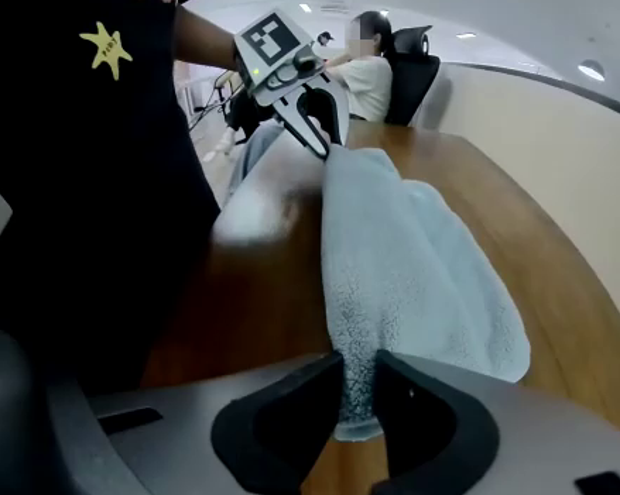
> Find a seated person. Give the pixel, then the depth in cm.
370,75, 75 cm
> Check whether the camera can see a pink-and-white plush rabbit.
nope
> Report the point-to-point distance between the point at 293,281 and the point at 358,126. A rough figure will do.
58 cm
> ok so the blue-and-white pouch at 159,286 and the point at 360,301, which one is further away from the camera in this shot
not in view
